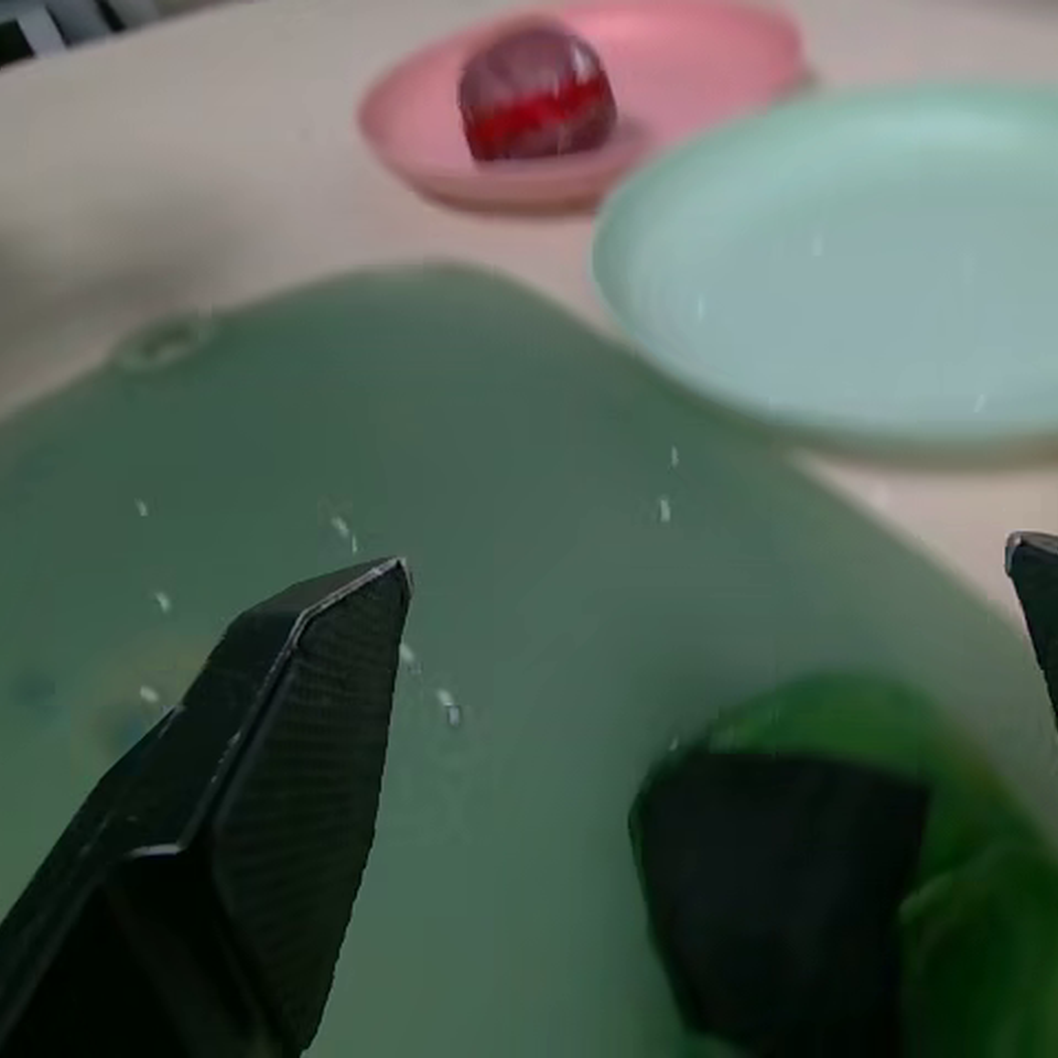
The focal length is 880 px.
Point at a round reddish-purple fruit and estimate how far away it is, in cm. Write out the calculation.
Position in the image: (534, 93)
Opposite edges: (459, 104), (606, 79)
Apparent span = sqrt((606 - 459)^2 + (104 - 79)^2) = 149 px
True span ≈ 5.6 cm
Depth = focal length * true span / apparent span = 880 * 5.6 / 149 = 33.1 cm
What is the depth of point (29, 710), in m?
0.194
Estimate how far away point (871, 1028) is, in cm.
9.8
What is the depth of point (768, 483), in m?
0.212
